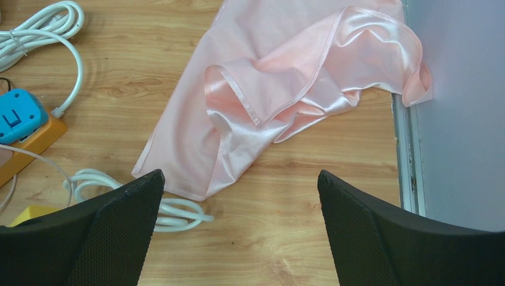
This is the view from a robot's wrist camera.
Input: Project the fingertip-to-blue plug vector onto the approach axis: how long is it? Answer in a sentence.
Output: Moving straight along its axis, the tool tip reaches the level of the blue plug after 15.3 cm.
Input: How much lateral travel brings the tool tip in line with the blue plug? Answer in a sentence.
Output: The lateral offset of the blue plug from the gripper fingertips is 29.3 cm to the left.
